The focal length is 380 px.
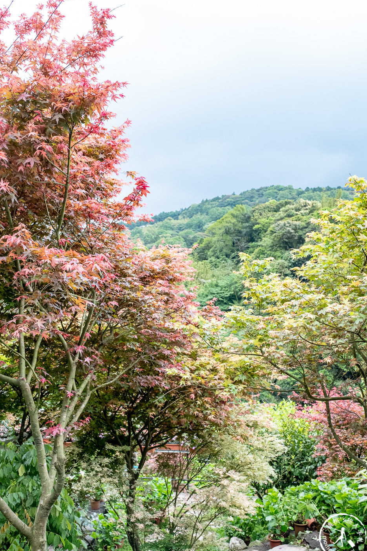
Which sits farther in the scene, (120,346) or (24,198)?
(120,346)

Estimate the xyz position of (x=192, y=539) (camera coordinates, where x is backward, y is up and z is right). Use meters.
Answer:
(-4.18, -2.92, 0.10)

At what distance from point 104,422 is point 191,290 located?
6.65 ft

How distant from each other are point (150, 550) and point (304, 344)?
3106mm

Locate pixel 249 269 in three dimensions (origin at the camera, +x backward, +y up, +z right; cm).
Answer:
(-403, 7, 70)

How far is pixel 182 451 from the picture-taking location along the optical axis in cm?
524

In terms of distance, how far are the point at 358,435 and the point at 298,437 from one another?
2076mm

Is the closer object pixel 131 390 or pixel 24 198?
pixel 24 198

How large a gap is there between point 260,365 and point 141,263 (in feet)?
5.49

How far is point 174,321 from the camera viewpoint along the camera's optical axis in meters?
4.31

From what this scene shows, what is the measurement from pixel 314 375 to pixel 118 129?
3.05 metres

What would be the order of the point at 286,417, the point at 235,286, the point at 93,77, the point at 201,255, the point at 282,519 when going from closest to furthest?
the point at 93,77, the point at 282,519, the point at 286,417, the point at 235,286, the point at 201,255

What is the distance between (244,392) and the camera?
14.4 ft

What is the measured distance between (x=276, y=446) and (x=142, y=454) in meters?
1.86

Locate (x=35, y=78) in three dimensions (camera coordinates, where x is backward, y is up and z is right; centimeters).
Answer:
(-288, 150, -113)

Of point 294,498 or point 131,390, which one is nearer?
point 131,390

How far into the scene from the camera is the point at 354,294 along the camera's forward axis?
3165 millimetres

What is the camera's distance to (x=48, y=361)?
4.41 metres

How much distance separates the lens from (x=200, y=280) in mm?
26369

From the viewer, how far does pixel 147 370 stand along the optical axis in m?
4.45

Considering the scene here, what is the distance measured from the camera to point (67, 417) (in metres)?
3.37

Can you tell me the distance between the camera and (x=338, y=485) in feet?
15.6

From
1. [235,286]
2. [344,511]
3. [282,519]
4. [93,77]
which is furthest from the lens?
[235,286]
